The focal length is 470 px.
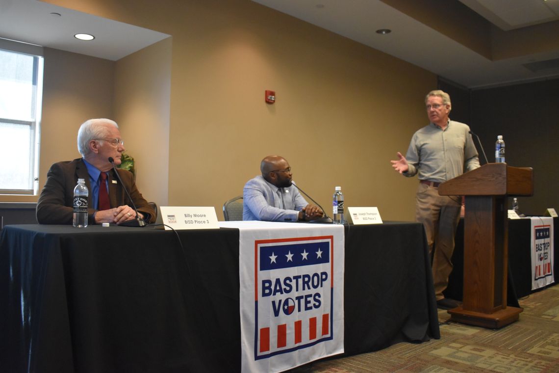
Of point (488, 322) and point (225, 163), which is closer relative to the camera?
point (488, 322)

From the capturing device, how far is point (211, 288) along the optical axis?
1781 mm

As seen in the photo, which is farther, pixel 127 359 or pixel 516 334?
pixel 516 334

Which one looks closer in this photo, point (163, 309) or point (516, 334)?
point (163, 309)

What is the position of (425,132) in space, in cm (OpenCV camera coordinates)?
(115, -43, 371)

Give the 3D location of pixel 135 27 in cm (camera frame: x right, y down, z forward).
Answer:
(-120, -132, 393)

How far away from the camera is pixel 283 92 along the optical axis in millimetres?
4832

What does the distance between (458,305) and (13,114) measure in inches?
165

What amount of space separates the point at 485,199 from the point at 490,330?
81 cm

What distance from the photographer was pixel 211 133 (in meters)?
4.25

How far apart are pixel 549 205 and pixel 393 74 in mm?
3249

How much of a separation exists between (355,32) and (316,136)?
1289 mm

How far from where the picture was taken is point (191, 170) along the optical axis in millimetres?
4129

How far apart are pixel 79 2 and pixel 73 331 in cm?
301

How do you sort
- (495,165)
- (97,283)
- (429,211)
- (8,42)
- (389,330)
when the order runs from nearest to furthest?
1. (97,283)
2. (389,330)
3. (495,165)
4. (429,211)
5. (8,42)

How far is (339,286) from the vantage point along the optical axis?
2.22 metres

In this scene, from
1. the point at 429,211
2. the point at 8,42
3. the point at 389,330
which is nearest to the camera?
the point at 389,330

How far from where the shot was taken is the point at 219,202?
4297 millimetres

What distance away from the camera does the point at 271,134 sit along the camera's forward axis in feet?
15.5

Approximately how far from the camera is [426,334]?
2.65 metres

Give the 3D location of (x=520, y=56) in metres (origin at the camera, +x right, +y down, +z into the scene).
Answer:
(3.19, -1.72, 6.23)

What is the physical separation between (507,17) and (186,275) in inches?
214

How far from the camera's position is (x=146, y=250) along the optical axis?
162cm
